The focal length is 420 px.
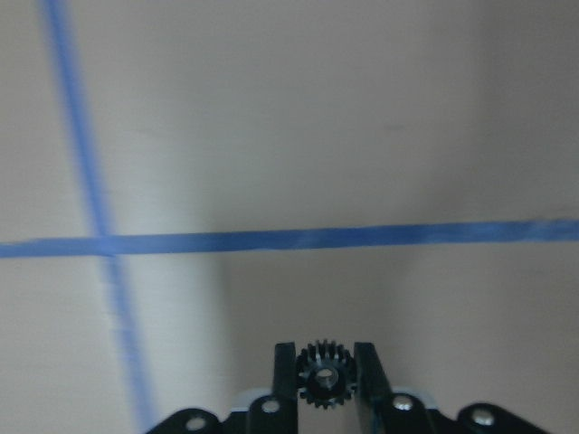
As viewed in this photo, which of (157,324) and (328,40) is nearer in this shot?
(328,40)

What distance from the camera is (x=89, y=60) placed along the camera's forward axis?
7.93 inches

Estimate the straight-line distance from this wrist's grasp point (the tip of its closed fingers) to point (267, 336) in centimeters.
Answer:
7.4

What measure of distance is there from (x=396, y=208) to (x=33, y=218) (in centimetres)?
19.1

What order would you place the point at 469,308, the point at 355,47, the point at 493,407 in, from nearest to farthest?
the point at 493,407 < the point at 355,47 < the point at 469,308

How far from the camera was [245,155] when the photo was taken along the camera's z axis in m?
0.206

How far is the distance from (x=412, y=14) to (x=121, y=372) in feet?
0.795

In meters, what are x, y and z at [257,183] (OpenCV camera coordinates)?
(-0.018, -0.017, 0.209)

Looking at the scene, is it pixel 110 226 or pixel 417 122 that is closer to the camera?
pixel 417 122

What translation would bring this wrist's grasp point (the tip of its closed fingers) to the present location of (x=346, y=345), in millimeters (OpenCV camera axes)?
(17, 12, 66)

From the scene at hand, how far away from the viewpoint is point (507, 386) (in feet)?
0.735

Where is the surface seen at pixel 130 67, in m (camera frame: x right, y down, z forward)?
(-0.078, -0.072, 0.201)

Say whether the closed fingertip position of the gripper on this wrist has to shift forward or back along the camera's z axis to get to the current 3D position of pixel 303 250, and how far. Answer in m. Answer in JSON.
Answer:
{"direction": "forward", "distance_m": 0.055}

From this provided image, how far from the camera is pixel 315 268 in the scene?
217mm

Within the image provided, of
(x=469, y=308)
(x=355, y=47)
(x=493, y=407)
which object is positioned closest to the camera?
(x=493, y=407)

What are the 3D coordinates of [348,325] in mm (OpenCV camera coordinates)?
(30, 59, 224)

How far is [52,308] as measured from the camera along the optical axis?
0.775 ft

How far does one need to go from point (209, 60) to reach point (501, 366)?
216mm

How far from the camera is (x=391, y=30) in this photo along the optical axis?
18.7cm

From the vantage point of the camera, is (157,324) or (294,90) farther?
(157,324)

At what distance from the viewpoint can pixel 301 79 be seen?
0.642 feet

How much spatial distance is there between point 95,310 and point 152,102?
12.0cm

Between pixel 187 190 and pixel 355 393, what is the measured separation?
0.126 meters

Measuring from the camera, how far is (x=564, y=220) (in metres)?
0.201

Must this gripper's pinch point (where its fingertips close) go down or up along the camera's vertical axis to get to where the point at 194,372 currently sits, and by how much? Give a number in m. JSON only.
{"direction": "down", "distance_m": 0.031}

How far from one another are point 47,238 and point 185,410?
0.534ft

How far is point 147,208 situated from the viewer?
217mm
